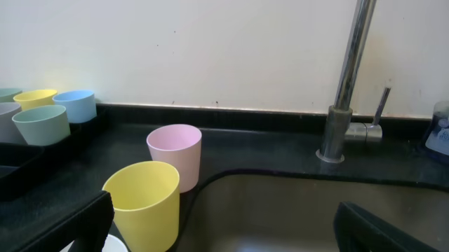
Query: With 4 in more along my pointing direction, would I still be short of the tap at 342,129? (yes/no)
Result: yes
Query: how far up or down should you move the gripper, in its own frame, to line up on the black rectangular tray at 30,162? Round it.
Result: down: 5 in
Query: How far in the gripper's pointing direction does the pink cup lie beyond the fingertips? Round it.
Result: 9 in
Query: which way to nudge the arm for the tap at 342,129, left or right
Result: right
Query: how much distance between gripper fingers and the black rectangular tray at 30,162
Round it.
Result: 15 in
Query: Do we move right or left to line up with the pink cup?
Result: left
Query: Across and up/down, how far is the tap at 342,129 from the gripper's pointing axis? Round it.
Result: right: 8 in, down: 4 in
